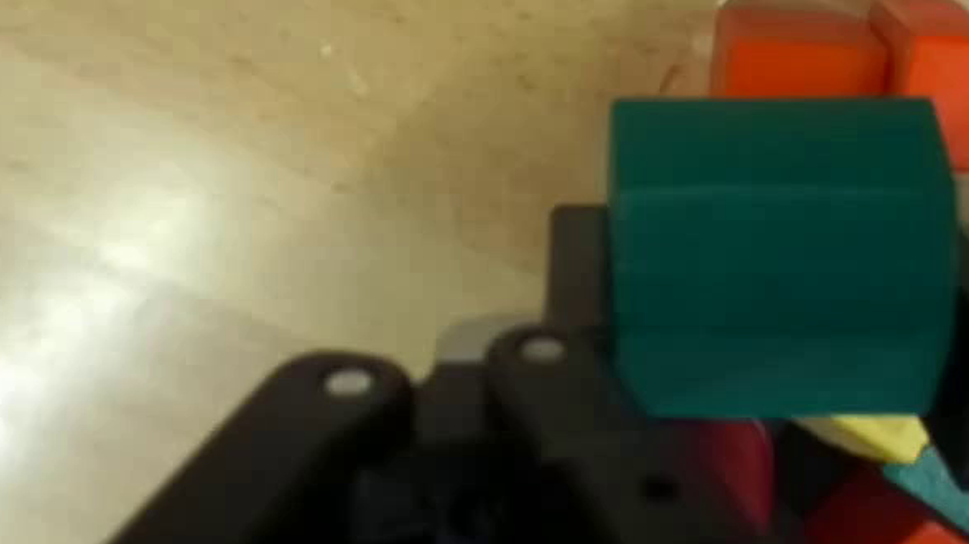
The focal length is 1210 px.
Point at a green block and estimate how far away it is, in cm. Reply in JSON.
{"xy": [780, 258], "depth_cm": 14.7}
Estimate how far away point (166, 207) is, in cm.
29.8
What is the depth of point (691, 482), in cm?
9.5
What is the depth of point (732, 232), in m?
0.148
